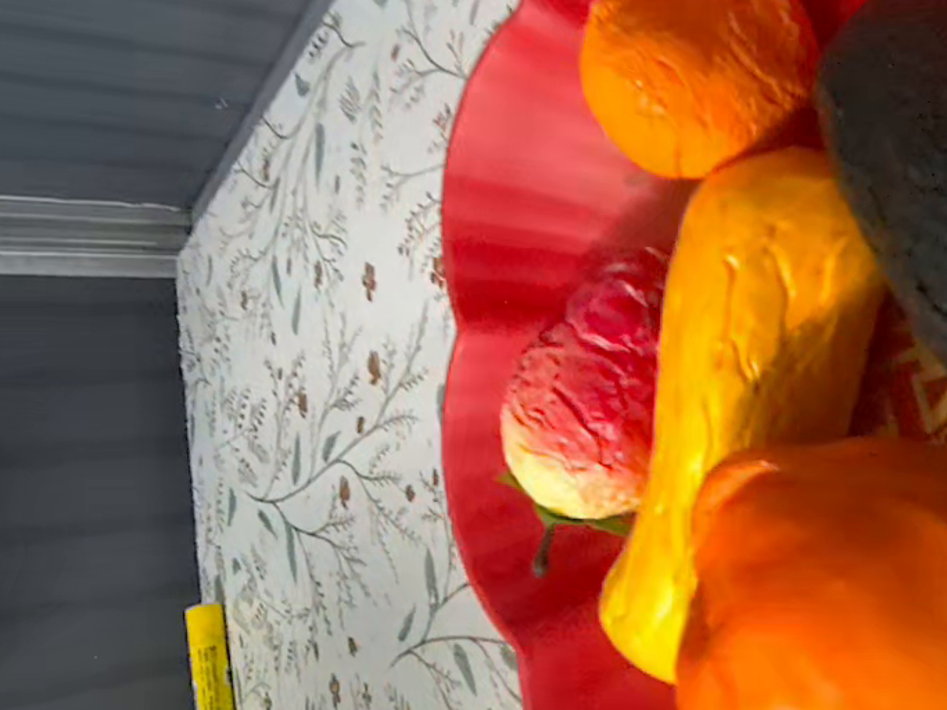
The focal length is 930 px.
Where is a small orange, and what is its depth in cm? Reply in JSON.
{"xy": [698, 56], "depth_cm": 20.3}
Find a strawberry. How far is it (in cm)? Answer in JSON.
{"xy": [587, 386], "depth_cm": 22.2}
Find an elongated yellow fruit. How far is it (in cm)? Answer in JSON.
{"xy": [745, 343], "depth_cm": 19.0}
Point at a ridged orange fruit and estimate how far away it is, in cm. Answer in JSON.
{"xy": [876, 677], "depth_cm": 13.7}
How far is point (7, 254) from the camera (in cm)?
76.3
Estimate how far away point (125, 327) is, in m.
0.81
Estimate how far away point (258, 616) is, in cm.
61.8
